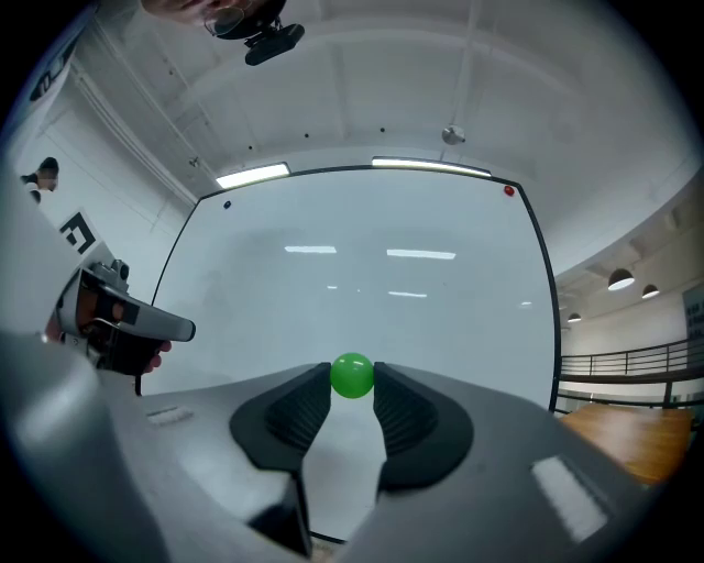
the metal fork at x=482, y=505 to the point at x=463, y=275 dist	No metal fork visible.
